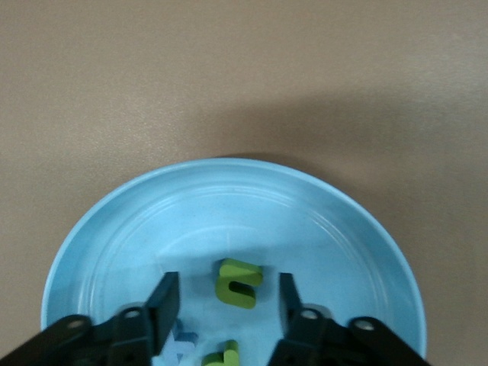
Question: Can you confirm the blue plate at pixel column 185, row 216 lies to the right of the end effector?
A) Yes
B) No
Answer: B) No

